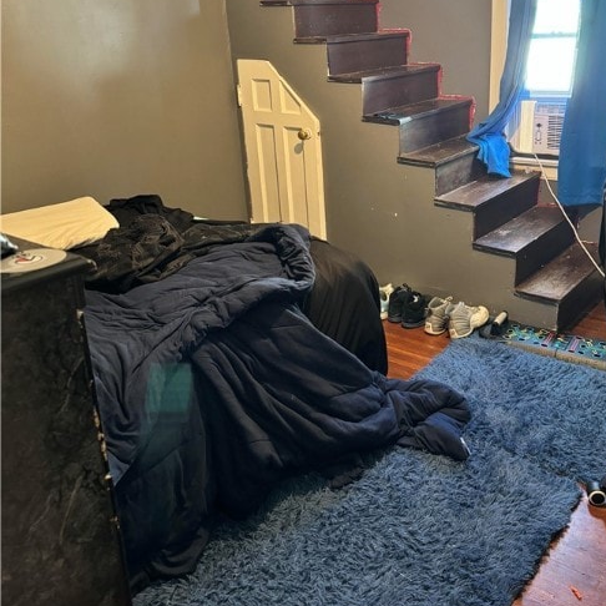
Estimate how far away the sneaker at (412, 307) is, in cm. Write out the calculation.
Edges: (416, 292), (411, 328)
Physical size across the line of sight: about 18.3 cm
Size in pixels = sqrt((416 - 411)^2 + (328 - 292)^2) = 36 px
Focal length: about 640 px
Depth = focal length * physical size / size in pixels = 640 * 18.3 / 36 = 325.3 cm
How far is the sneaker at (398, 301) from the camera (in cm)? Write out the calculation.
Edges: (404, 284), (390, 321)
Physical size across the line of sight: about 20.5 cm
Size in pixels = sqrt((404 - 390)^2 + (321 - 284)^2) = 40 px
Depth = focal length * physical size / size in pixels = 640 * 20.5 / 40 = 328.0 cm
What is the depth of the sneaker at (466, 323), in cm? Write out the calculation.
Edges: (448, 319), (489, 319)
Physical size across the line of sight: about 19.3 cm
Size in pixels = 489 - 448 = 41 px
Depth = focal length * physical size / size in pixels = 640 * 19.3 / 41 = 301.3 cm
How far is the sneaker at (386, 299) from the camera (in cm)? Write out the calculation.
Edges: (386, 284), (386, 319)
Physical size across the line of sight: about 18.4 cm
Size in pixels = 319 - 284 = 35 px
Depth = focal length * physical size / size in pixels = 640 * 18.4 / 35 = 336.5 cm
